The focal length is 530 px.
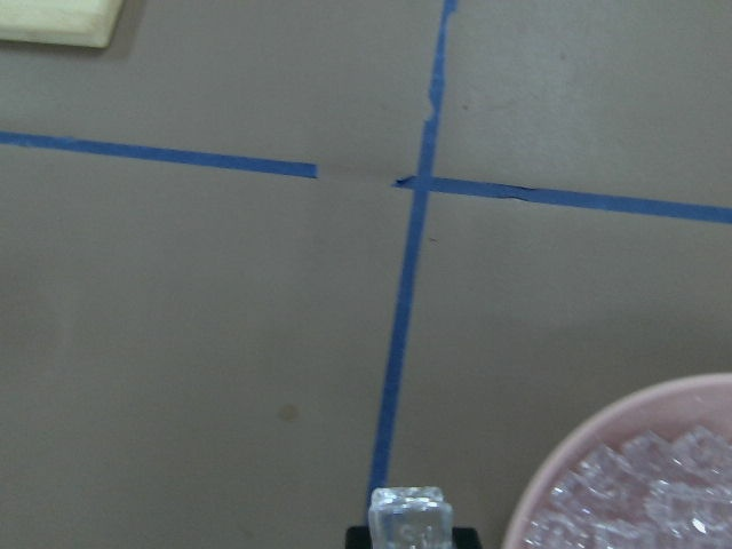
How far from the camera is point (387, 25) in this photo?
0.38m

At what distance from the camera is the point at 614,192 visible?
33.1cm

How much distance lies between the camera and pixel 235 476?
0.32 metres

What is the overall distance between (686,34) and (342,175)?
0.25 meters

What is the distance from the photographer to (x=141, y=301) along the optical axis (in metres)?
0.35

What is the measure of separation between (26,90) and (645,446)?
0.48 metres

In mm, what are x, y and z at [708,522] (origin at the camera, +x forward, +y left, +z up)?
(246, -160, -117)

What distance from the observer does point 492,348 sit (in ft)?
1.04

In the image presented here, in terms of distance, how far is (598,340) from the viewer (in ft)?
1.02

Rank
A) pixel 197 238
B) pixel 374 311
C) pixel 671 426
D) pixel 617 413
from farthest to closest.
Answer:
pixel 197 238
pixel 374 311
pixel 671 426
pixel 617 413

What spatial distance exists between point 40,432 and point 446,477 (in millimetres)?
258

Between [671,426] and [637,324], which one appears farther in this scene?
[637,324]

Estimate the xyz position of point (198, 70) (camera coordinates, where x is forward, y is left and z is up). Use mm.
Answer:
(394, 126, 151)

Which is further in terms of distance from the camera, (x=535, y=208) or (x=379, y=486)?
(x=535, y=208)

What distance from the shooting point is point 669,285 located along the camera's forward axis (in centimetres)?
31.3

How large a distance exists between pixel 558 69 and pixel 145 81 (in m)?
0.30

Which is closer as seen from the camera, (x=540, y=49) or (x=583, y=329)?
(x=583, y=329)

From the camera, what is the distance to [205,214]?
36.3 cm

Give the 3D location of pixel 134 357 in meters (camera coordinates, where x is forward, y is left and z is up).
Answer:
(0.343, 0.151, -0.055)

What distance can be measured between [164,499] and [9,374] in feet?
0.45

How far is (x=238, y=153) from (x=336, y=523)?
0.25 m

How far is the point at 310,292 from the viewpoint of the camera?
34.0 centimetres

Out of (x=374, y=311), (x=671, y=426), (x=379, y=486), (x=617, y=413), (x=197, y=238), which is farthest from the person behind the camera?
(x=197, y=238)
